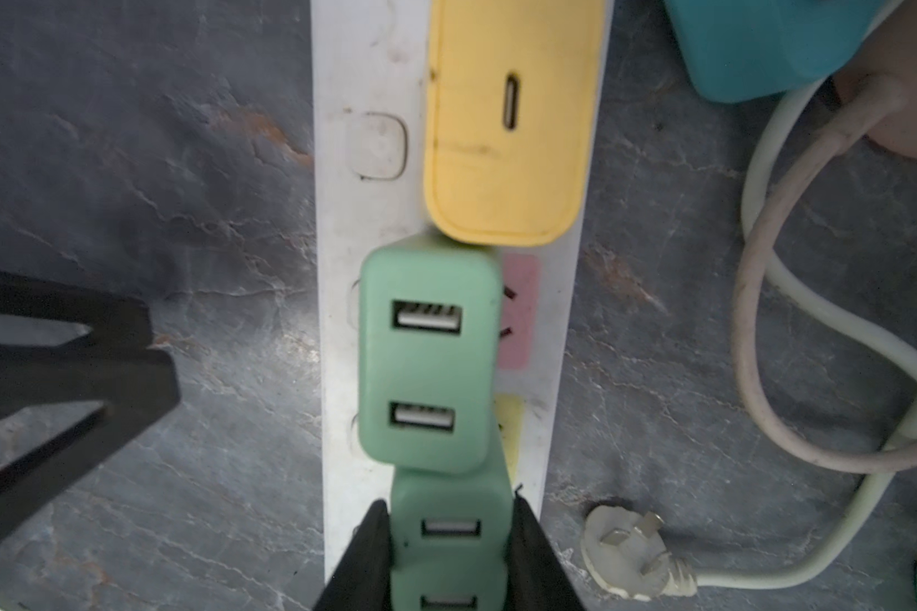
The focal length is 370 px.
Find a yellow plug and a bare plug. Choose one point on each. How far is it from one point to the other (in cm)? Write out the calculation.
Yellow plug: at (508, 114), depth ≈ 6.3 cm
Bare plug: at (622, 552), depth ≈ 16.1 cm
Gap across the image ≈ 14.4 cm
Depth gap = 16.1 - 6.3 = 9.8 cm
Total distance = sqrt(gap across the image^2 + depth gap^2) = sqrt(14.4^2 + 9.8^2) = 17.4 cm
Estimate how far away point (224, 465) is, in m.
0.161
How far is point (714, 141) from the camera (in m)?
0.131
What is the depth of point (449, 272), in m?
0.066
